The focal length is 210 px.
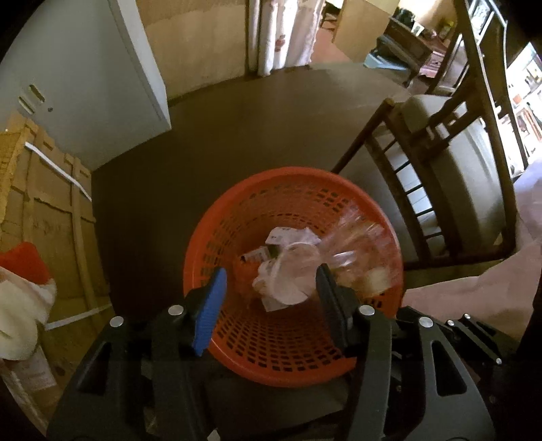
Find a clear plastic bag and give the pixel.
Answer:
(355, 244)

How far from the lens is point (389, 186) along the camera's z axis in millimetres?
535

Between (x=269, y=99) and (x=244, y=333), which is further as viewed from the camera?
(x=269, y=99)

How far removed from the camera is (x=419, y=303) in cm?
20.2

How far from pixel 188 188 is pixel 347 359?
74.8 cm

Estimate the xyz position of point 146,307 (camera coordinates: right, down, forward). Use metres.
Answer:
(-0.450, 0.328, 0.602)

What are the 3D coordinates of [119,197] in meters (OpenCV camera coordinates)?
(-0.642, -0.081, 0.705)

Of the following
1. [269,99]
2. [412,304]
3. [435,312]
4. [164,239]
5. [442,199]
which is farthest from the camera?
[269,99]

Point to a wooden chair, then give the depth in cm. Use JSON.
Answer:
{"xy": [440, 176], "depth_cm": 36.5}

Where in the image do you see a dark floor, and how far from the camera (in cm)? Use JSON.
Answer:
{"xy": [254, 129], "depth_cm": 88.5}

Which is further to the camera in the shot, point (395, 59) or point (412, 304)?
point (395, 59)

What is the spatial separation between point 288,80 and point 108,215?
3.919 ft

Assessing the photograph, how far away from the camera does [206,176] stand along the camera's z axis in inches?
30.33

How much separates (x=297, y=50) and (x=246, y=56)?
0.362 meters

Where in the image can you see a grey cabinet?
(84, 78)

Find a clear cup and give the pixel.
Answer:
[291,275]

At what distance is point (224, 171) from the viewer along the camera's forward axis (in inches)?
31.10

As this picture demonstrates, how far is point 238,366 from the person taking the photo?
5.49 inches

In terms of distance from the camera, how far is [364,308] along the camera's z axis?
7.3 centimetres

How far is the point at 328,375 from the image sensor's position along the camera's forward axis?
14.5 centimetres

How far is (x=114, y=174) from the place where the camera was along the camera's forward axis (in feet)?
2.399

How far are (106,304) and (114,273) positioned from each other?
0.442ft

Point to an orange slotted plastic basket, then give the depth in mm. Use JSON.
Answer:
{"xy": [237, 217], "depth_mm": 204}
